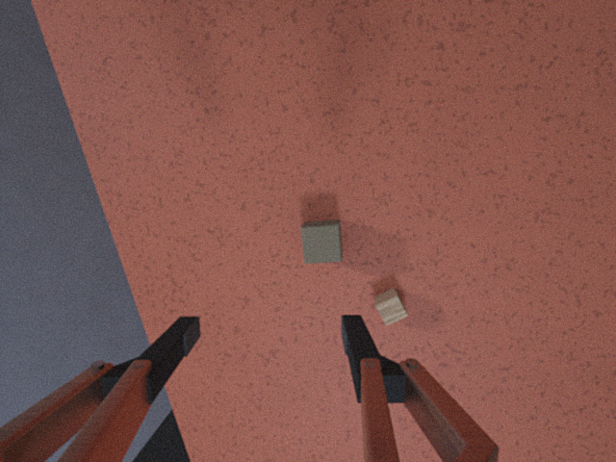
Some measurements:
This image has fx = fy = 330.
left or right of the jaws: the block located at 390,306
right
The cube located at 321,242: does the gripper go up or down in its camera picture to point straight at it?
up
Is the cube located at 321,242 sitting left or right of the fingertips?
right
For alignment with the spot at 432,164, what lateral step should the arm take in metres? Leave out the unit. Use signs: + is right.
0.122
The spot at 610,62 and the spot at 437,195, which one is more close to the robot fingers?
spot at 437,195
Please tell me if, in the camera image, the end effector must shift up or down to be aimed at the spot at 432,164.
up
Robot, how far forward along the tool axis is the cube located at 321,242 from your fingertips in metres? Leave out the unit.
0.104
